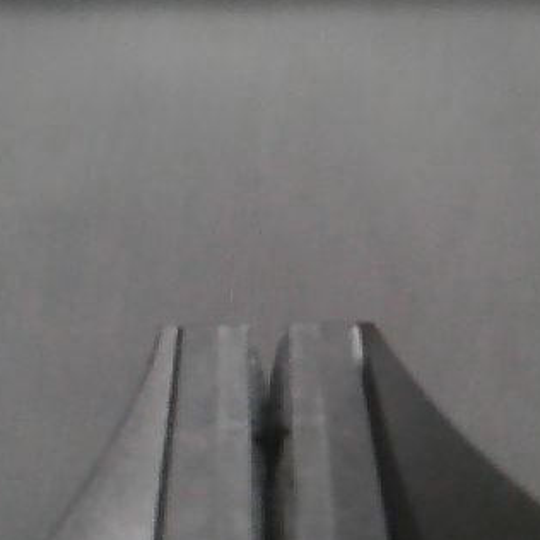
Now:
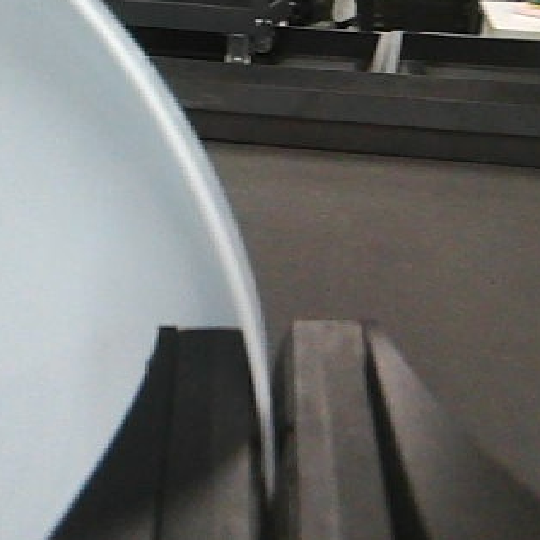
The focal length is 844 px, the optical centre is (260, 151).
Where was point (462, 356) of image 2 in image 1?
[417, 234]
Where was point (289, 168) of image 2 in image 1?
[203, 25]
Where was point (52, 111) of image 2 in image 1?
out of view
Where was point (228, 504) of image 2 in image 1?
on the gripper
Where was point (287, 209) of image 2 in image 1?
[204, 74]
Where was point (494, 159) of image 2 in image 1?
out of view
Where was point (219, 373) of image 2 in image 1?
on the gripper
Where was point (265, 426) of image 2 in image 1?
moved
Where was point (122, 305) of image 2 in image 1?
out of view
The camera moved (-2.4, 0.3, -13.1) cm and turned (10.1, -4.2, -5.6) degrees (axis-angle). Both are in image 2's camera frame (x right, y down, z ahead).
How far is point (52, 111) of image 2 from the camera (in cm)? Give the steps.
In image 1: out of view, so can't triangulate
Estimated depth: about 13.5 cm
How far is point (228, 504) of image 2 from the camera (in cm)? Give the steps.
In image 1: it moves with the camera, so can't triangulate
Estimated depth: about 7.7 cm
